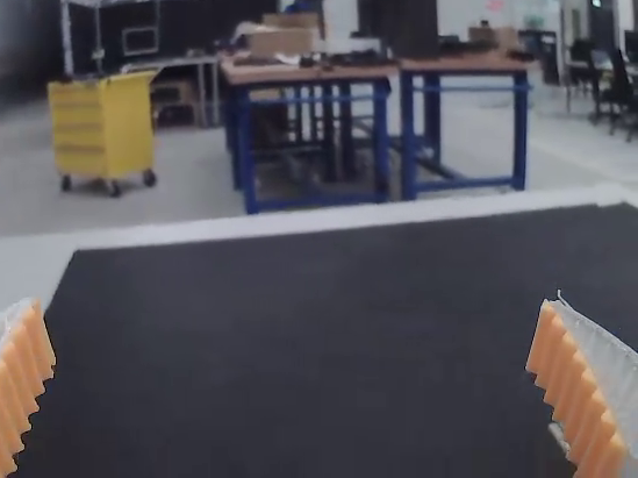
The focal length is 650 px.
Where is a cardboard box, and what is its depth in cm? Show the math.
Position in the image: (282, 41)
Edges: (249, 46), (312, 39)
Span in the image = √((312 - 249)² + (46 - 39)²) = 63 px
Physical span ≈ 40.1 cm
Distance from the camera = focal length · physical span / span in the image = 650 · 40.1 / 63 = 413.7 cm
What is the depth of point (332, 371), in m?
0.592
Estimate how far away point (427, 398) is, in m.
0.533
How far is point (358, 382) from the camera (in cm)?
56.9
